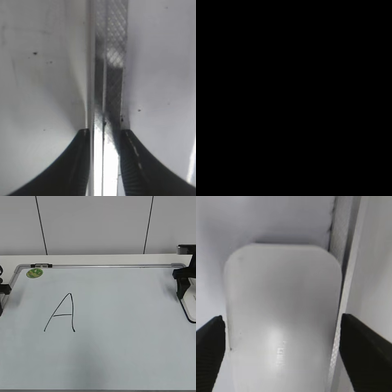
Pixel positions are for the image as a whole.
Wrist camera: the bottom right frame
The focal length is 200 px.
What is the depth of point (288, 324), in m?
0.12
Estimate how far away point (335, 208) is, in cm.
11.8
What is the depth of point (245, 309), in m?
0.12
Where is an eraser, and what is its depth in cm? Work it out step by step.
Position in the image: (283, 290)
Edge pixels: (227, 317), (336, 317)
Apparent size = 336 - 227 = 109 px
Actual size ~ 6.5 cm
Depth = focal length * actual size / apparent size = 200 * 6.5 / 109 = 11.9 cm
